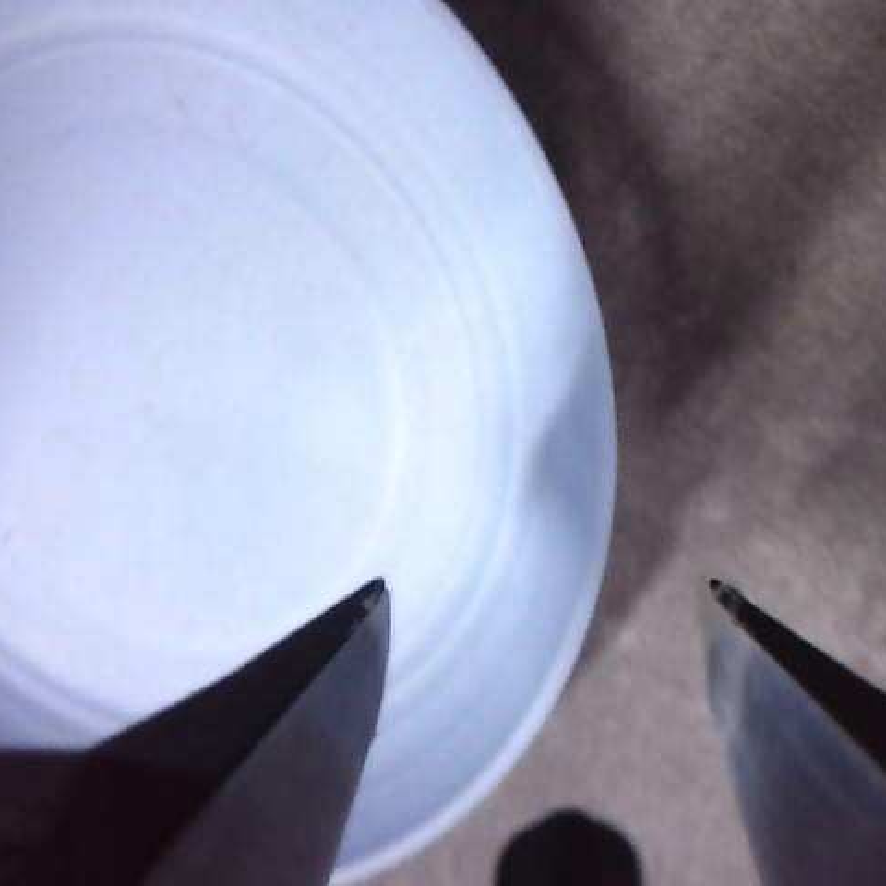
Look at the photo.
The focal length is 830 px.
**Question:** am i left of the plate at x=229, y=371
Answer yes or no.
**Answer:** No

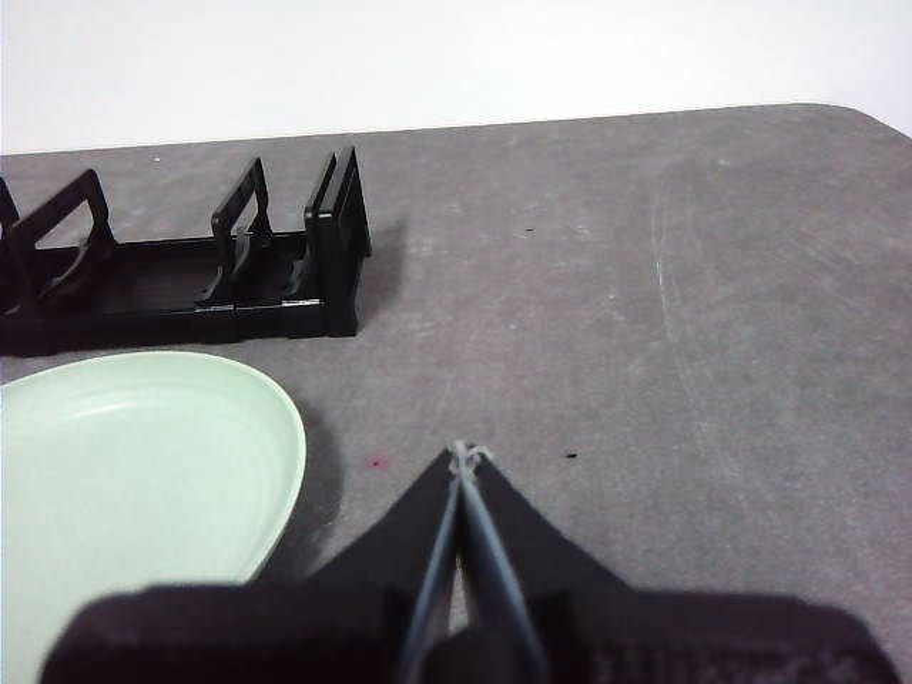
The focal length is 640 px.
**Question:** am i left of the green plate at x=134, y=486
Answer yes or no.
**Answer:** No

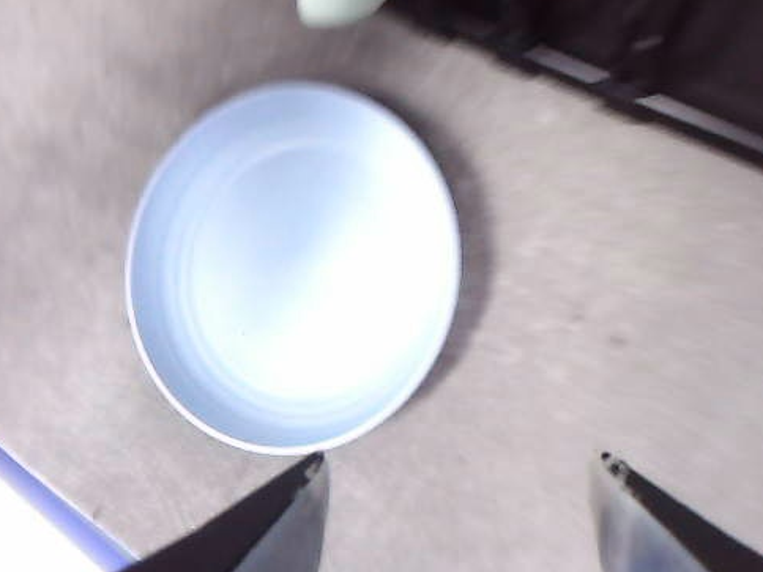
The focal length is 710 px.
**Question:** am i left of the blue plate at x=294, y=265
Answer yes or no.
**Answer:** No

